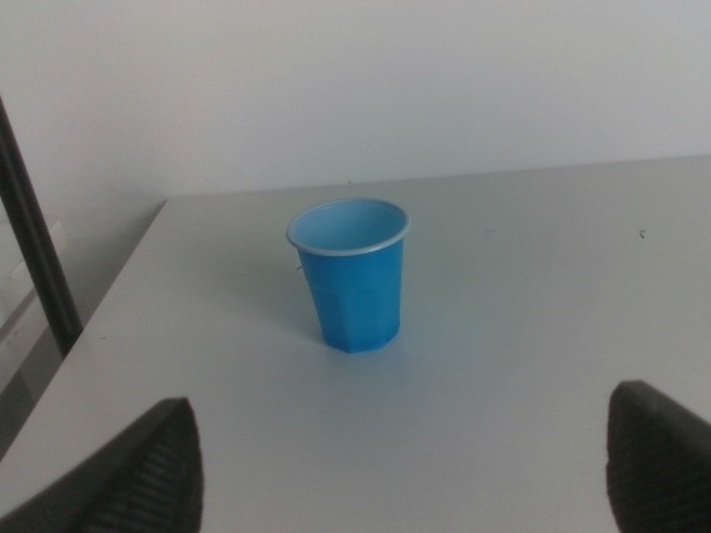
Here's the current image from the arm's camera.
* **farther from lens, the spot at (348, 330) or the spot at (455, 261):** spot at (455, 261)
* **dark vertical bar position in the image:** (3, 163)
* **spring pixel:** Not found
